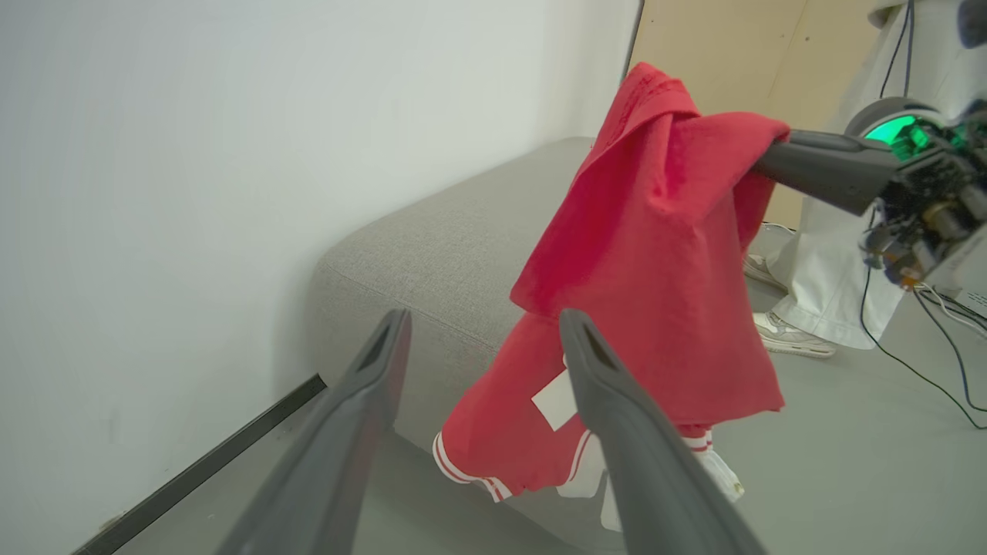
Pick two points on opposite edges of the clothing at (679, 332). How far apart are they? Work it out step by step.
Actual span ≈ 15.7 cm
Opposite edges: (530, 256), (776, 382)
Span in pixels = √((776 − 530)² + (382 − 256)²) = 276 px
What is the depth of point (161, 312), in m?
0.43
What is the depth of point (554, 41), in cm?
92.5
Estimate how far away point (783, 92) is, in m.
1.18
